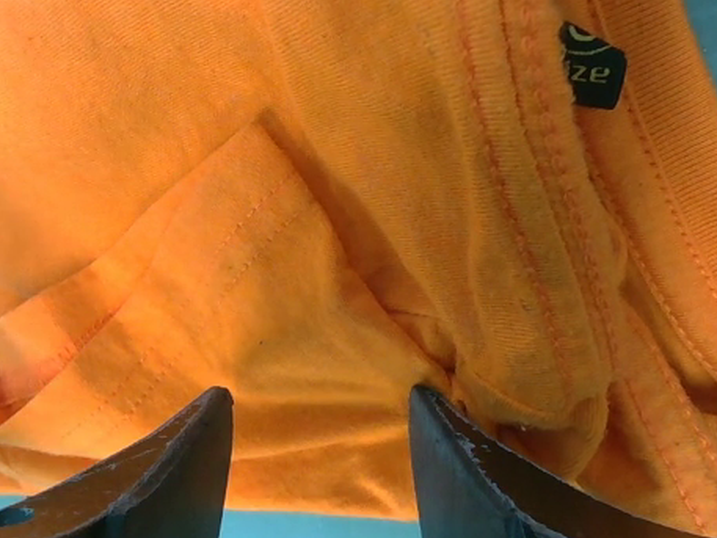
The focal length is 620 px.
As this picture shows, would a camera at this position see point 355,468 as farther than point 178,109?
Yes

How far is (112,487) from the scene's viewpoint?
8.3cm

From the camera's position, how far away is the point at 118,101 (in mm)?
134

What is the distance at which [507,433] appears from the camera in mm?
121

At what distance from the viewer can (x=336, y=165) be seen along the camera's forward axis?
11.5 centimetres

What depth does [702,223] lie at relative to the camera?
110 mm

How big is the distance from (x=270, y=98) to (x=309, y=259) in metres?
0.033

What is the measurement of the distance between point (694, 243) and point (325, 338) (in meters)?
0.073

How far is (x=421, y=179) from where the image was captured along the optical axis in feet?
0.353

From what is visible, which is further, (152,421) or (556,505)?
(152,421)

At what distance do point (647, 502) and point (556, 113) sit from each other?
0.231ft

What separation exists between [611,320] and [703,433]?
0.080 feet

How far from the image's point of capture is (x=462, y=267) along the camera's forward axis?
111mm

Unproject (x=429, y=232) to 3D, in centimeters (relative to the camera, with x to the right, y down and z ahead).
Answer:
(1.2, -0.6, 11.1)

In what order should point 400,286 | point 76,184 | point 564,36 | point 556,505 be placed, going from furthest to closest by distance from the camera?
1. point 76,184
2. point 400,286
3. point 564,36
4. point 556,505

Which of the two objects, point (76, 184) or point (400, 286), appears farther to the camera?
point (76, 184)

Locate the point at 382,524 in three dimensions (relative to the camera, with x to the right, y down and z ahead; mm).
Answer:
(7, 77, 180)

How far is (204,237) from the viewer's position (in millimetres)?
137

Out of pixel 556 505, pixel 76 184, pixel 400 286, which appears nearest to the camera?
pixel 556 505

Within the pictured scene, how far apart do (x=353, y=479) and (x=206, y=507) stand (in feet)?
0.177

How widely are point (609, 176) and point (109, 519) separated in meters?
0.096

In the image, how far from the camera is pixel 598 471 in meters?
0.118

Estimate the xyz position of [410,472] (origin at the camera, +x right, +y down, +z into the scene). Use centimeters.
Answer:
(1.3, 5.1, 14.9)
